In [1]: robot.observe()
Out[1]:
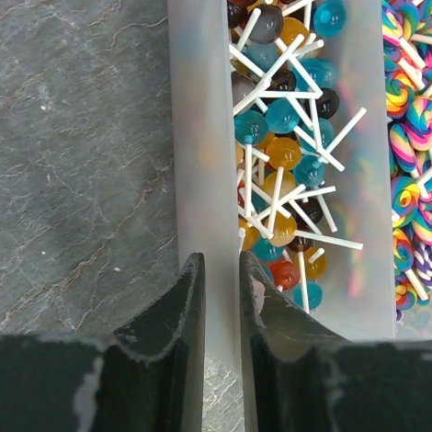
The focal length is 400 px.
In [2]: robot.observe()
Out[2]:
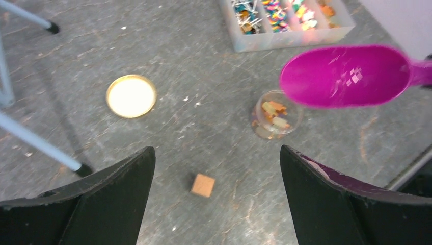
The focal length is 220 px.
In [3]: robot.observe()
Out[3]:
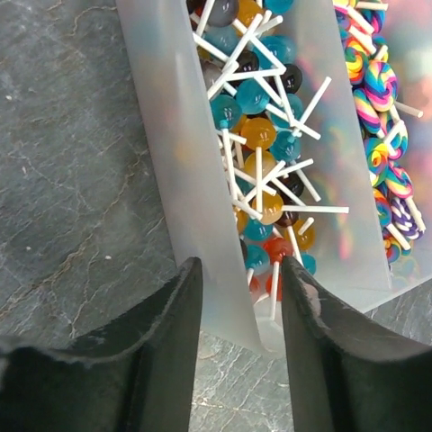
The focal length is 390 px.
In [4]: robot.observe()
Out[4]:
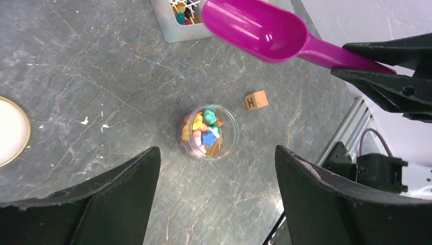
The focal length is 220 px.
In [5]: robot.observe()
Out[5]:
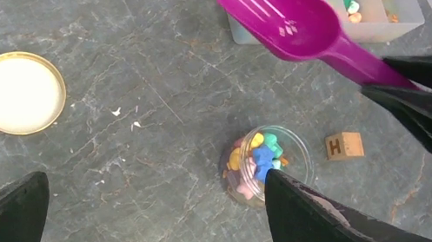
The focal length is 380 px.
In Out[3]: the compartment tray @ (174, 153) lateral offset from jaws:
Left by 26 millimeters
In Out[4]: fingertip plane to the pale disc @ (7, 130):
71 millimeters
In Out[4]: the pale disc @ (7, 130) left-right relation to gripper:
Left
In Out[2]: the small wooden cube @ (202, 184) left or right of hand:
Left
